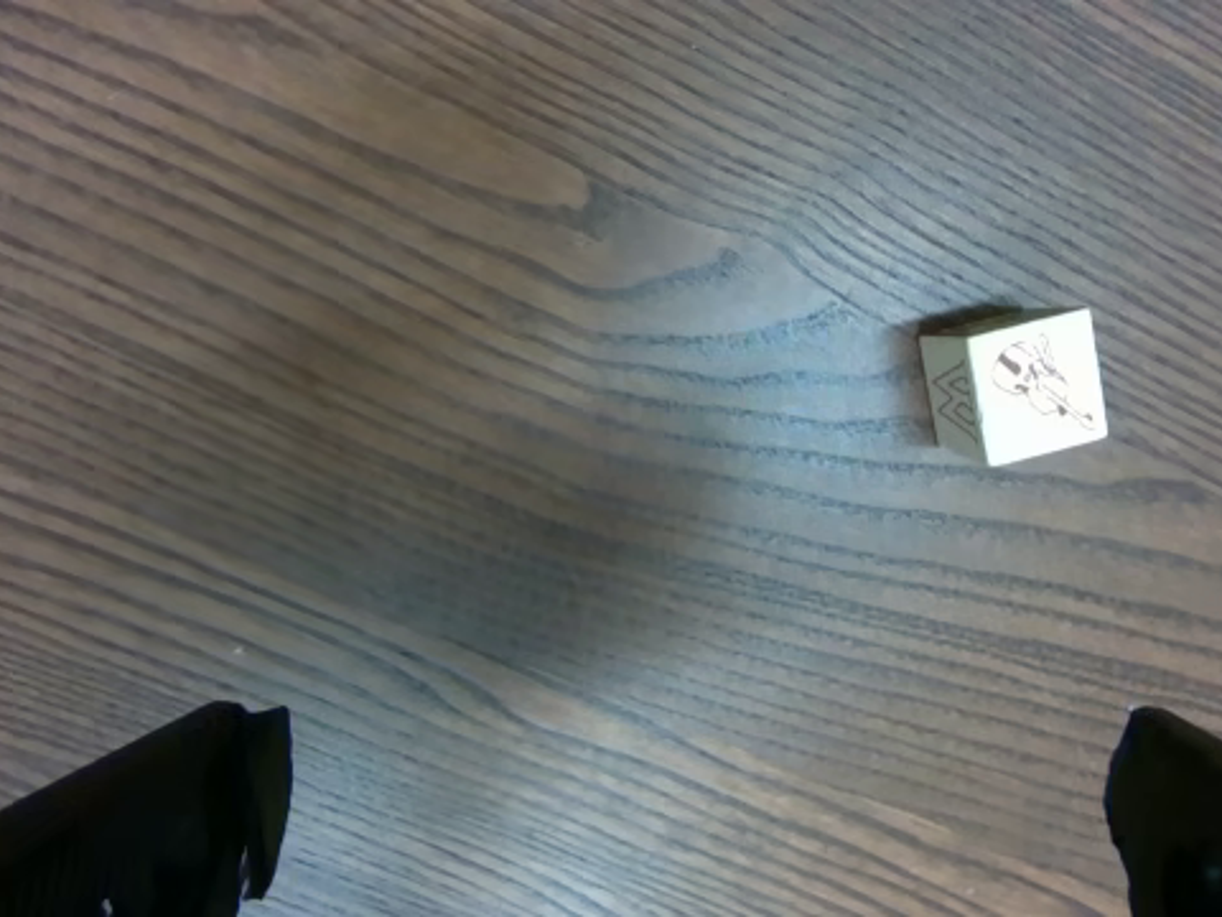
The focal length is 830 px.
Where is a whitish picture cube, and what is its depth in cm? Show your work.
Location: (1011, 368)
Edges: (930, 402), (1097, 372)
Span in the image = sqrt((1097 - 930)**2 + (402 - 372)**2) = 170 px
Physical span ~ 3.9 cm
Depth = focal length * physical span / span in the image = 830 * 3.9 / 170 = 19.0 cm
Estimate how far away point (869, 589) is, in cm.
22.5
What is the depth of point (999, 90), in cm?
20.8
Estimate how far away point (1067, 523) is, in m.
0.227
